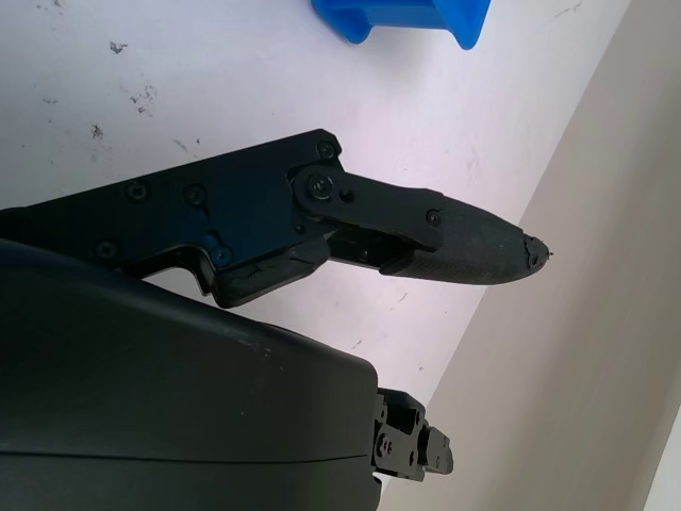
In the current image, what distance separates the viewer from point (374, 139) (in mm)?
266

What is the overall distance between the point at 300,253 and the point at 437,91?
269mm

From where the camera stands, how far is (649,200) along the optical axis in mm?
554

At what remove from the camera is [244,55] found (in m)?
0.179

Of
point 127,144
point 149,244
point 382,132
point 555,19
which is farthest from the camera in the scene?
point 555,19

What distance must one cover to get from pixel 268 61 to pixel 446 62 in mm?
167

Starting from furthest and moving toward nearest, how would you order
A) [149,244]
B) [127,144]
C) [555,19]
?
[555,19] → [127,144] → [149,244]

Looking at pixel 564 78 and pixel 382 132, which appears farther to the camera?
pixel 564 78

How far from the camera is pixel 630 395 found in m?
0.508

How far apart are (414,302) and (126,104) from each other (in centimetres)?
28.9

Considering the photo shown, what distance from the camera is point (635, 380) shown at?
0.511 m

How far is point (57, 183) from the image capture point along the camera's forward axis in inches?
5.45

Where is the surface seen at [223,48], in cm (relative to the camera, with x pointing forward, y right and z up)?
(17.1, -5.2, 8.6)

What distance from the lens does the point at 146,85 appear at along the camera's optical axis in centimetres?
15.2

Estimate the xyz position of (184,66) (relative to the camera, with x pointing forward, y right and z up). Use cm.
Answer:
(16.1, -6.4, 7.4)

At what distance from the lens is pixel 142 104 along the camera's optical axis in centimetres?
15.2

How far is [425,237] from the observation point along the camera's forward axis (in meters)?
0.090

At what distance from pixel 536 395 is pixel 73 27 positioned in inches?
21.52

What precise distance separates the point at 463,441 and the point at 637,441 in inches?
8.32

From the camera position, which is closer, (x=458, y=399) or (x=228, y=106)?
(x=228, y=106)

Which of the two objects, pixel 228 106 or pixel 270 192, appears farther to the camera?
pixel 228 106

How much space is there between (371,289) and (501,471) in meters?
0.329

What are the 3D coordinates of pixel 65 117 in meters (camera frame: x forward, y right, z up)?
(0.136, -0.093, 0.045)
